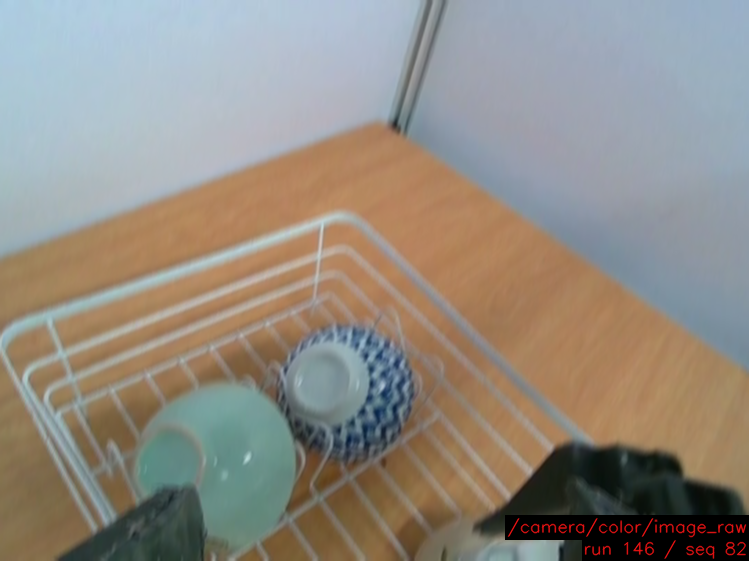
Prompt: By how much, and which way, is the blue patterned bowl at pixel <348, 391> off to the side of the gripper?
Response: left 2.4 centimeters

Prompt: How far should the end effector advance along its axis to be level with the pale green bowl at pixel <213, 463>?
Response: about 19.0 centimeters

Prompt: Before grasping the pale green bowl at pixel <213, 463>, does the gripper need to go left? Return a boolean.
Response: true

